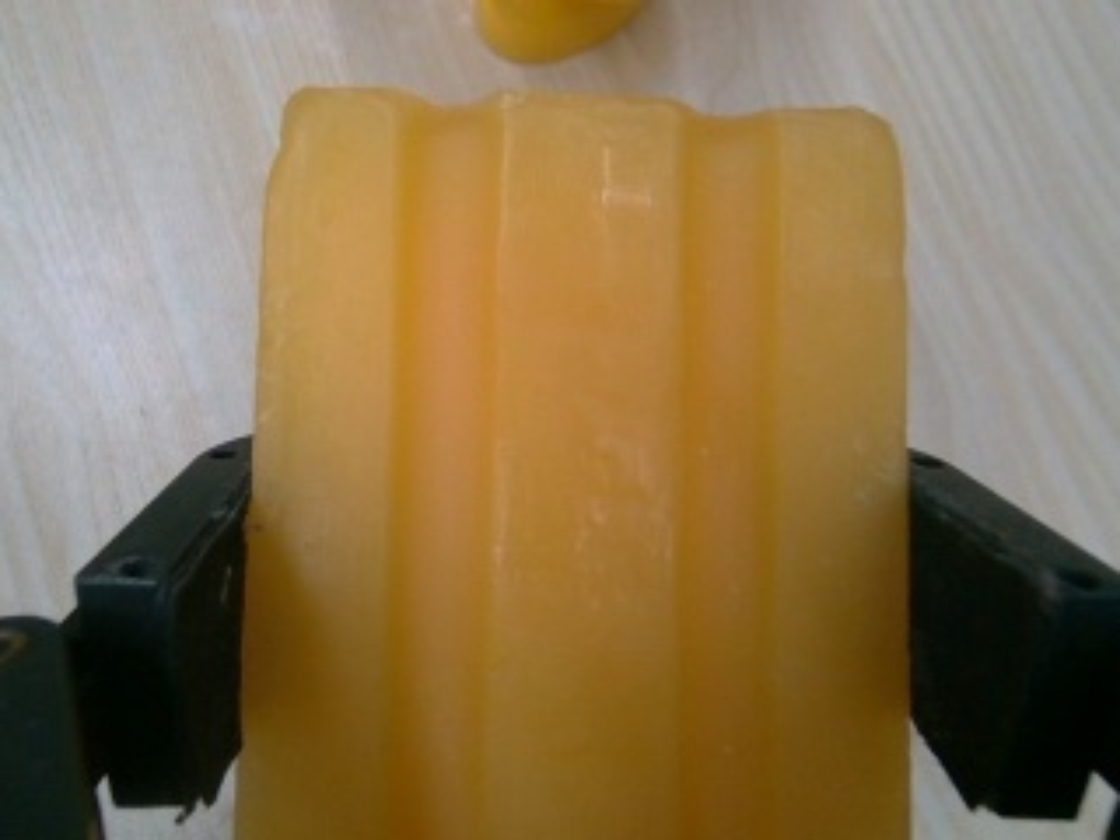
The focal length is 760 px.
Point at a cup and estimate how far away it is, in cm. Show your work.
Location: (586, 474)
Endpoints: (253, 463), (908, 463)
Span in the image = 908 - 253 = 655 px
Real span ~ 6.6 cm
Depth = focal length * real span / span in the image = 760 * 6.6 / 655 = 7.7 cm
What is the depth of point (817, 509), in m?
0.075
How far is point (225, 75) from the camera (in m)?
0.179
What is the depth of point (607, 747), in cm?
7.2
